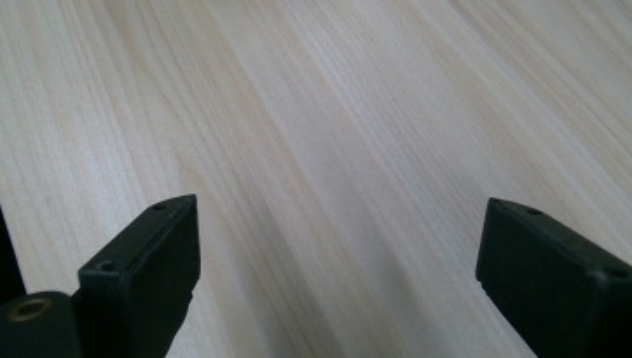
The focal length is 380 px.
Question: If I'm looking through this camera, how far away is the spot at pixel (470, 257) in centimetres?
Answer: That's 13.7cm.

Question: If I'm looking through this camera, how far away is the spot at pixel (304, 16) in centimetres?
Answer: That's 16.8cm.

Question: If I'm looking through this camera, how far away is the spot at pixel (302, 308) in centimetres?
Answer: That's 12.9cm.

